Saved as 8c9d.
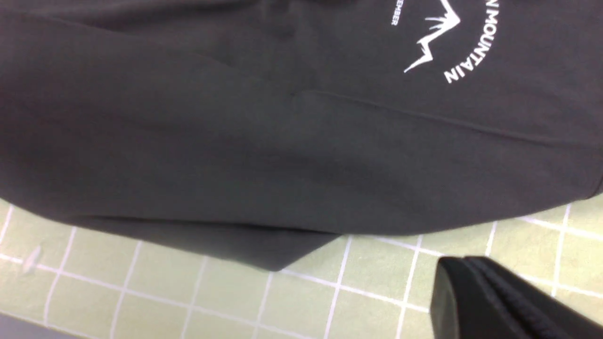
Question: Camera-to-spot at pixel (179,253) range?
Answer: Approximately 0.306 m.

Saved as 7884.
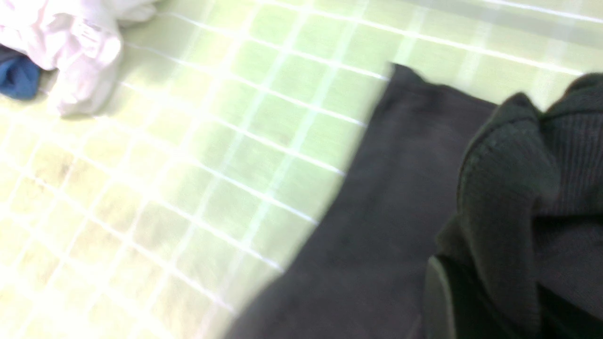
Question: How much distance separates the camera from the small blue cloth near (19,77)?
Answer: Roughly 0.442 m from the viewpoint.

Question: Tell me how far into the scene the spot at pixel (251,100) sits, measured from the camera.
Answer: Estimated at 0.361 m.

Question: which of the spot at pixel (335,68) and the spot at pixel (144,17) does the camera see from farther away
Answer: The spot at pixel (144,17) is the more distant one.

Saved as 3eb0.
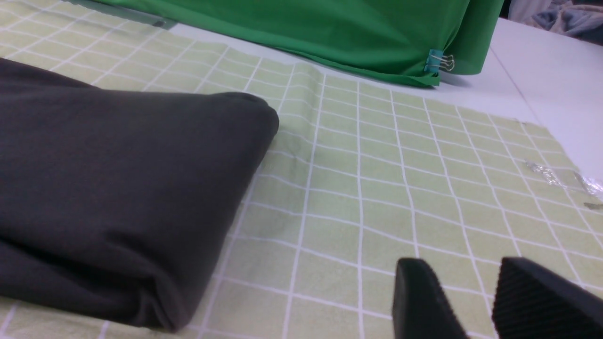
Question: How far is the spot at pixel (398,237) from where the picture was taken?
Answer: 0.352 m.

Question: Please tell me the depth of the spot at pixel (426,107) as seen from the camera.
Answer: It's roughly 0.576 m from the lens.

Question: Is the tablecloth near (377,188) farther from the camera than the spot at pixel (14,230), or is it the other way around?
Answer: The tablecloth near (377,188) is deeper.

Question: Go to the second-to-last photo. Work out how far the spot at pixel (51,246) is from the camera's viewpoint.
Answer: Maybe 0.382 m.

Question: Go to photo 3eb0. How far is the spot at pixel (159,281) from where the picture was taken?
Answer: Roughly 0.230 m from the viewpoint.

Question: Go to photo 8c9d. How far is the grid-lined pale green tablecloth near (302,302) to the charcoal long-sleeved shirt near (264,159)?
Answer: It comes to 0.105 m.

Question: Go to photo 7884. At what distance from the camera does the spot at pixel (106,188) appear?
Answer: It's roughly 0.382 m from the lens.

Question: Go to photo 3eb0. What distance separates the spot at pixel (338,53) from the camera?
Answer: The spot at pixel (338,53) sits about 0.632 m away.

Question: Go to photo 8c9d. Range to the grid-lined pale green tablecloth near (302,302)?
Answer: Close to 0.303 m.

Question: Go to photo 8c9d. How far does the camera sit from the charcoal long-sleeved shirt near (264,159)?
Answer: 0.306 m from the camera.

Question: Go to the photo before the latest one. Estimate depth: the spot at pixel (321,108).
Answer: Roughly 0.336 m.

